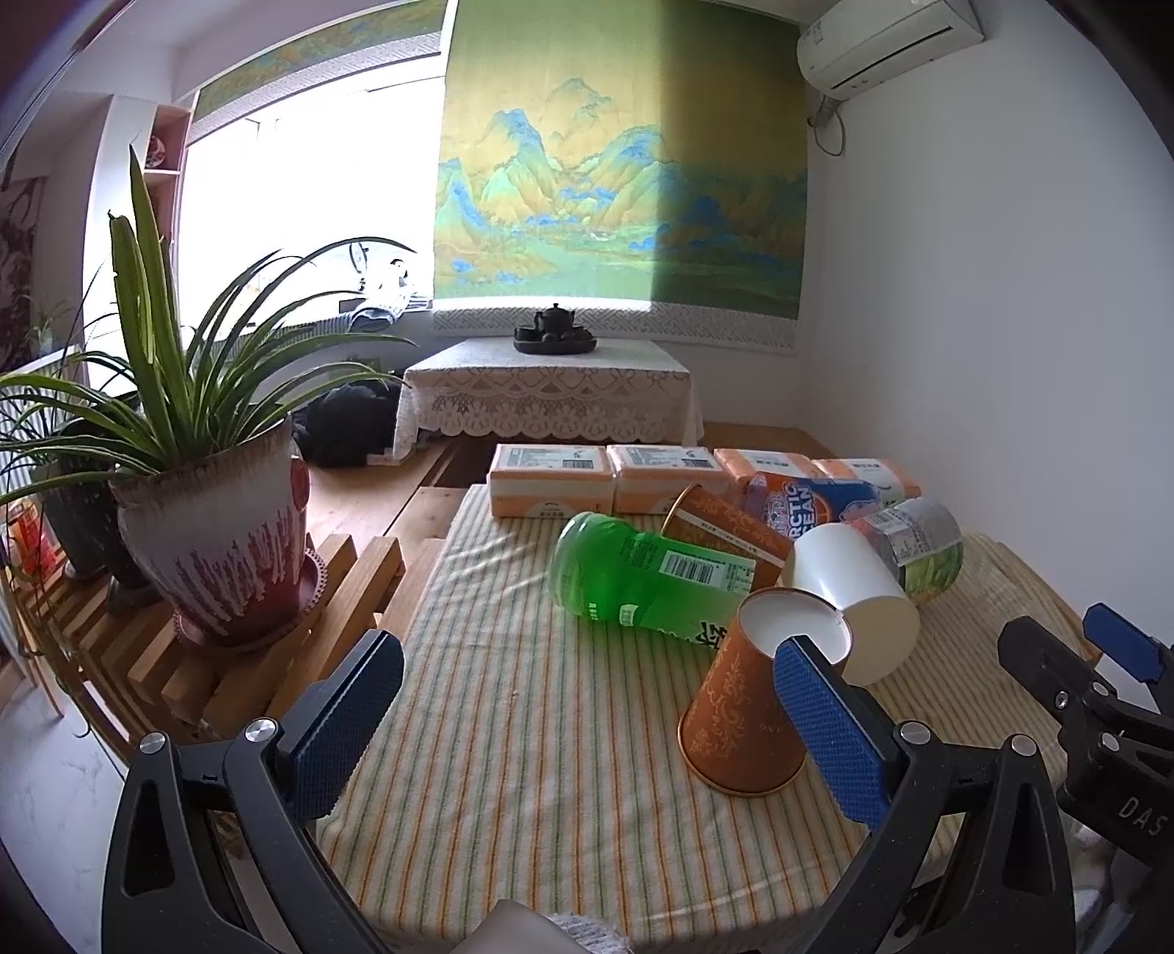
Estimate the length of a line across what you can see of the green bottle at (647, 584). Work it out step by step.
Real size ~ 5.7 cm
Endpoints: (634, 628), (663, 536)
Apparent size = sqrt((663 - 634)**2 + (628 - 536)**2) = 96 px
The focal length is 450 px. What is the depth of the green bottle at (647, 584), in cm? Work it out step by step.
Depth = focal length * real size / apparent size = 450 * 5.7 / 96 = 26.7 cm
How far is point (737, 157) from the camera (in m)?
1.319
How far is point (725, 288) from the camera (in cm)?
157.8
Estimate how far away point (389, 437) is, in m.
1.236
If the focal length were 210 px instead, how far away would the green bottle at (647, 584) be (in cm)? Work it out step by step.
Depth = focal length * real size / apparent size = 210 * 5.7 / 96 = 12.5 cm
